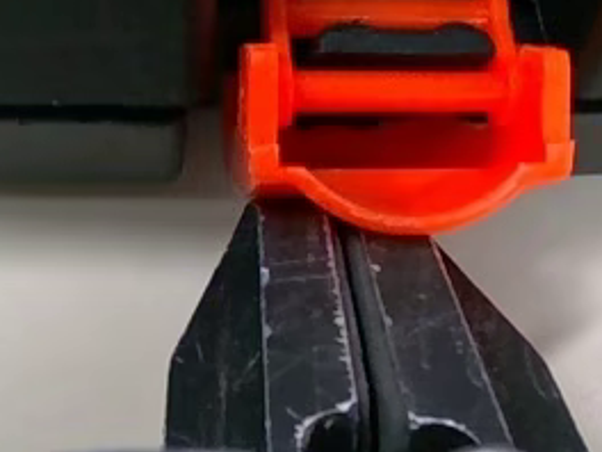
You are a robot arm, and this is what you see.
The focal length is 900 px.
the small orange latch at pixel (397, 108) depth: 77 millimeters
range to the point at (169, 186): 106 millimeters
sensor-to-point at (222, 318) distance: 72 millimeters
the point at (334, 172) distance to camera: 80 millimeters
closer to camera (the point at (484, 386) vs the point at (51, 119)): the point at (484, 386)
viewer distance to the point at (17, 17): 69 millimeters
range to the point at (204, 311): 73 millimeters
